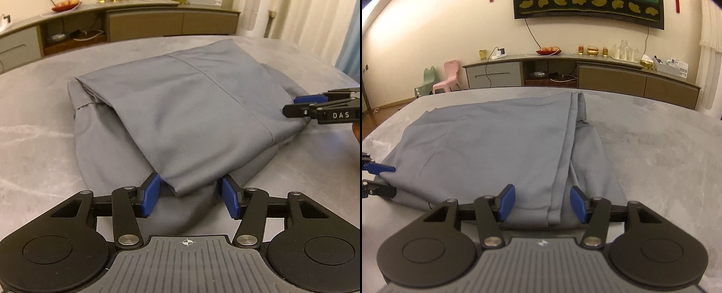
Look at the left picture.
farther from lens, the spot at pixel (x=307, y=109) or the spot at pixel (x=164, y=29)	the spot at pixel (x=164, y=29)
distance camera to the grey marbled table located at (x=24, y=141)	8.1 in
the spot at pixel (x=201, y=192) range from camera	5.7 in
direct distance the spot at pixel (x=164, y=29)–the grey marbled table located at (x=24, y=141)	57.2 in
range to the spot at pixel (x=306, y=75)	16.1 in
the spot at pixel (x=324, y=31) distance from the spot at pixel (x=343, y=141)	71.8 in
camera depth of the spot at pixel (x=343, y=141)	9.7 in
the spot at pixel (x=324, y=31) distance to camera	50.0 in
